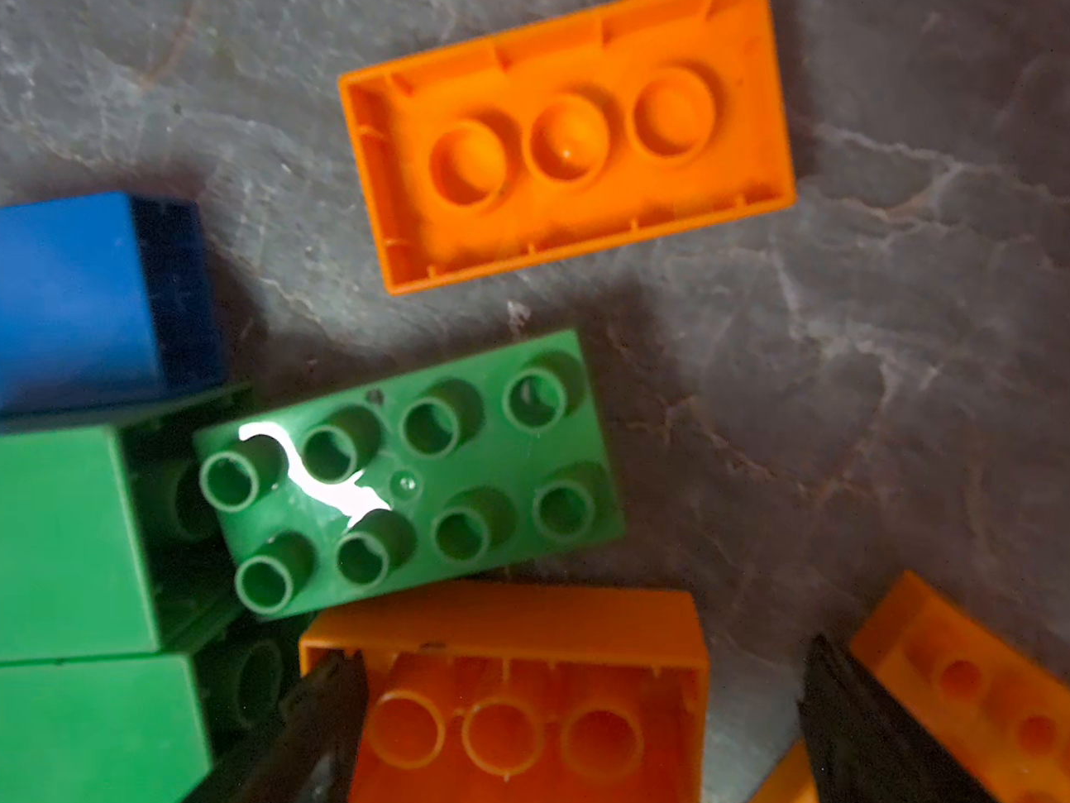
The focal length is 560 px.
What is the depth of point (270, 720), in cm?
7.5
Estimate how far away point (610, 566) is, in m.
0.107
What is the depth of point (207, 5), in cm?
9.7
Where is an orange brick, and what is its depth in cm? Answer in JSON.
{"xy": [583, 132], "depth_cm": 8.7}
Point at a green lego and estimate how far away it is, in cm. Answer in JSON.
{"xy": [423, 477], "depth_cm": 8.6}
